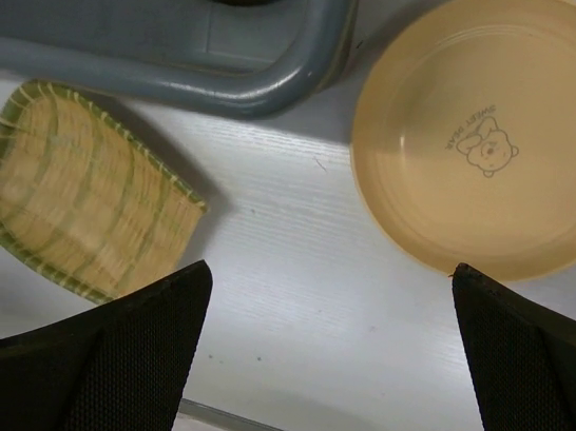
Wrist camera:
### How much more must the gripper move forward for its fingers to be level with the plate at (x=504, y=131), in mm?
Roughly 160mm.

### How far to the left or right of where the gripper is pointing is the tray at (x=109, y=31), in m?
About 0.203m left.

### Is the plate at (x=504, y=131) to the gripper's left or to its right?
Hmm, right.

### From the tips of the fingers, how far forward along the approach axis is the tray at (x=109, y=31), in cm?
Something like 27.2cm.

